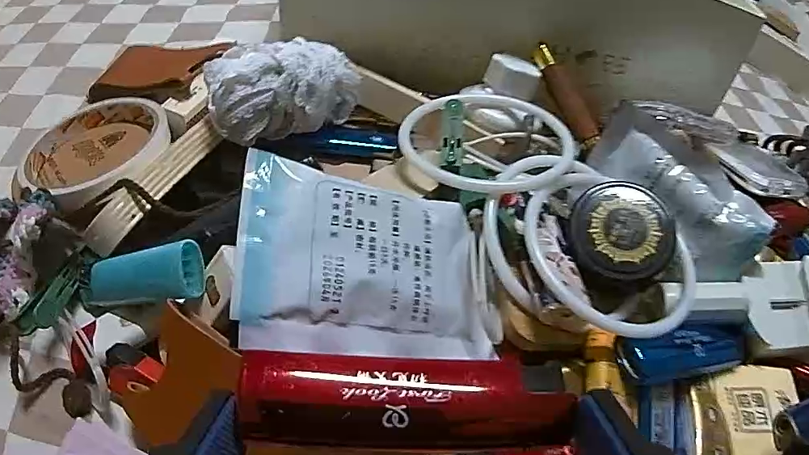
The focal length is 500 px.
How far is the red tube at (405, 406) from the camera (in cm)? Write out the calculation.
True size: about 1.9 cm
Endpoints: (404, 449), (407, 359)
Size in pixels = sqrt((407 - 404)^2 + (449 - 359)^2) = 90 px
Depth = focal length * true size / size in pixels = 500 * 1.9 / 90 = 10.6 cm
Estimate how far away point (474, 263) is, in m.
0.18
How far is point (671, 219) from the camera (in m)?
0.18
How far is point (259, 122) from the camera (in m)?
0.19
